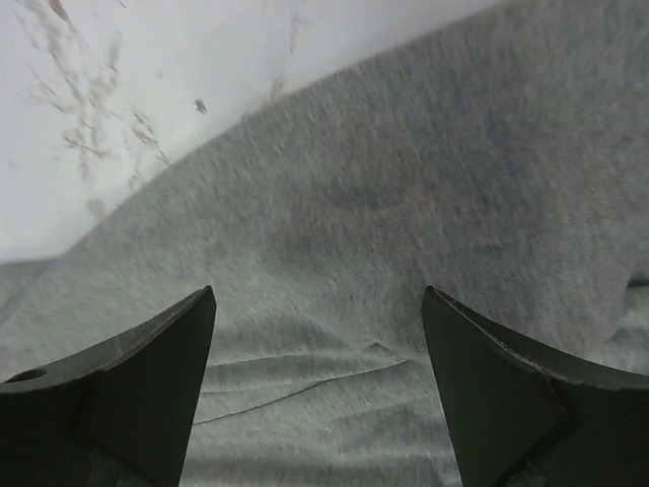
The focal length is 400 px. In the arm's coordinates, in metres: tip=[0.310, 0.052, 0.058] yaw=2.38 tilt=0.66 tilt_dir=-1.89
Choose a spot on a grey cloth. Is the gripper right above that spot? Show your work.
Grey cloth: at (470, 162)
Going straight down, the gripper lands at: (344, 267)
Offset right in the picture: about 0.051 m
Offset up in the picture: about 0.048 m
Picture right, in the arm's axes = (cos(yaw), sin(yaw)) = (cos(2.38), sin(2.38)) = (-0.724, 0.690)
Picture up, in the arm's axes = (-sin(yaw), cos(yaw)) = (-0.690, -0.724)
Move = offset right * picture right + offset up * picture up = 0.051 * (-0.724, 0.690) + 0.048 * (-0.690, -0.724) = (-0.070, 0.000) m
Goal = tip + move = (0.310, 0.052) + (-0.070, 0.000) = (0.240, 0.052) m
Distance to move = sqrt((-0.070)^2 + 0.000^2) = 0.070 m
Lined up (within 0.02 m)? 0.070 >= 0.02, so no
